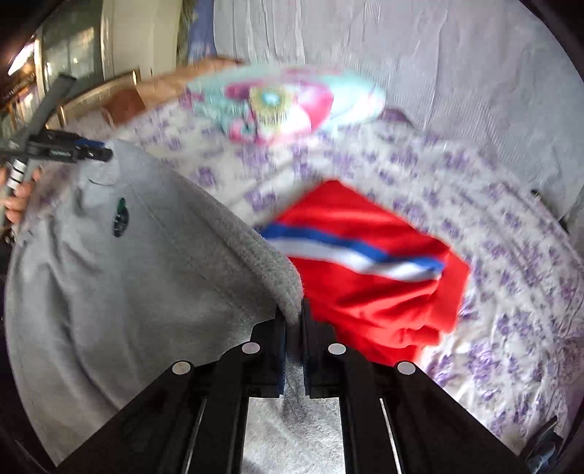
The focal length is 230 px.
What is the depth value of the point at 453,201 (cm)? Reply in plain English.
The z-distance from the camera to the point at 453,201 is 35.8 cm.

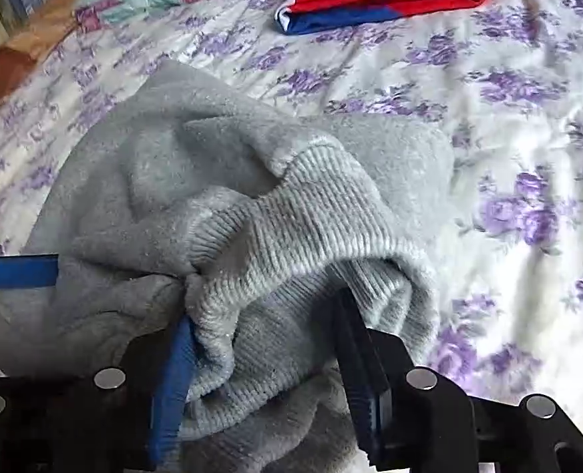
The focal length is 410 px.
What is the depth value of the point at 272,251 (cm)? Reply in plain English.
The z-distance from the camera to the point at 272,251 is 11.3 cm.

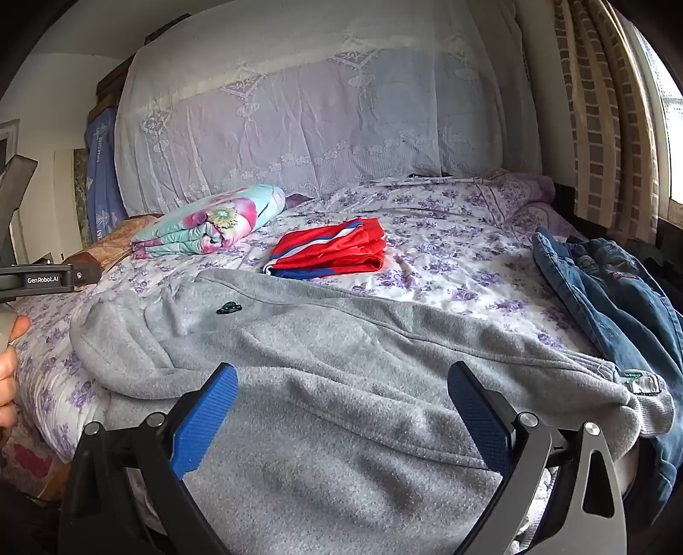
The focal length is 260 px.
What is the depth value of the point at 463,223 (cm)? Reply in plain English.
The z-distance from the camera to the point at 463,223 is 68.5 cm.

